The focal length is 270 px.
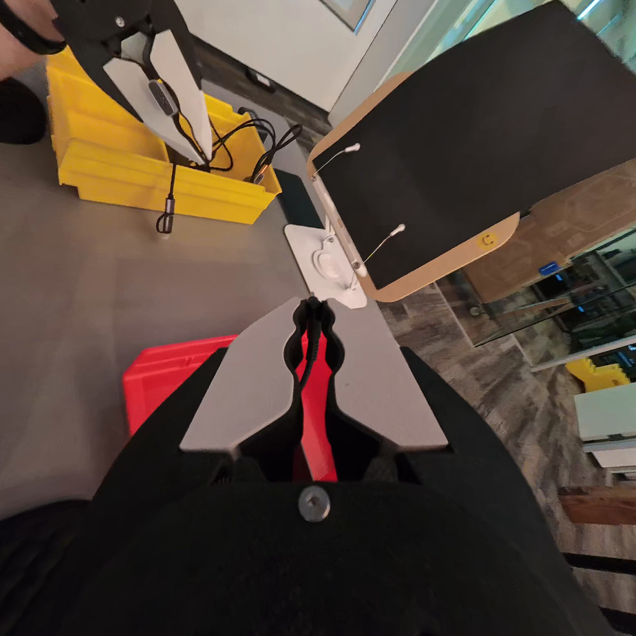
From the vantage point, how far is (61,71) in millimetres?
381

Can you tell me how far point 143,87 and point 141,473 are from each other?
310 millimetres

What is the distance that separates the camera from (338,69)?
288.0cm

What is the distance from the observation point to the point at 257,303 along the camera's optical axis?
46.4 cm

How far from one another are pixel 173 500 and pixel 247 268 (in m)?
0.46

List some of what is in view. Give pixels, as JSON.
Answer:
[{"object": "cable", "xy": [312, 352]}]

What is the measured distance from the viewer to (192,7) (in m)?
2.06

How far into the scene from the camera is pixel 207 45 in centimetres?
234.5

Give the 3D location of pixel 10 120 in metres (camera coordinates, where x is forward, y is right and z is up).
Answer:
(0.349, -0.403, 0.259)

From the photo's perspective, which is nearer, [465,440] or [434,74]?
[465,440]

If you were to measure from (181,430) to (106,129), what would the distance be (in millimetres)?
604

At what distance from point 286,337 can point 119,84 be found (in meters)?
0.28

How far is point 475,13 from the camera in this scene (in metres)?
2.98

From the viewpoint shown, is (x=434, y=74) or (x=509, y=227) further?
(x=434, y=74)

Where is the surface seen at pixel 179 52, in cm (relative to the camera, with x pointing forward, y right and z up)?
(22.6, -11.8, 22.4)

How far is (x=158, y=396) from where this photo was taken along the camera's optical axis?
1.031 ft

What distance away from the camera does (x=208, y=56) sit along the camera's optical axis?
7.459ft

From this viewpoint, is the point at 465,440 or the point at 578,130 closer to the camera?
the point at 465,440
